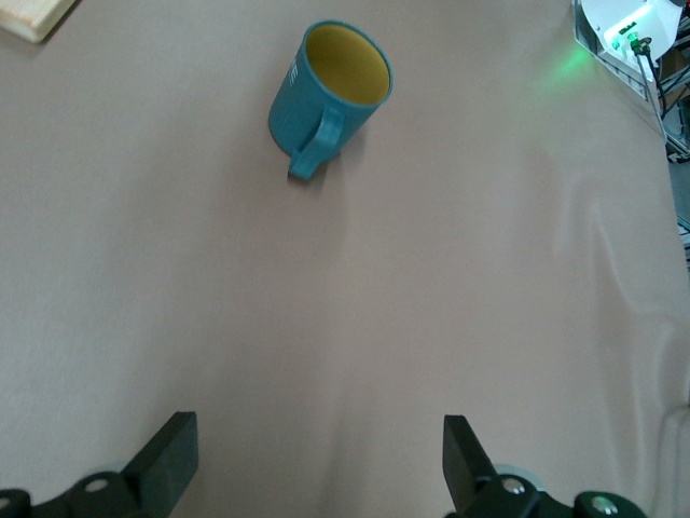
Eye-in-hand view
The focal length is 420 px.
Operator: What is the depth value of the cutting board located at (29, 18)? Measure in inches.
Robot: 11.7 in
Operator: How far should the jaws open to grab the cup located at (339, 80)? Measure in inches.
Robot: 2.7 in
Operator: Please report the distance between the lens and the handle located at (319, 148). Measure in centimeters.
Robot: 32.4 cm
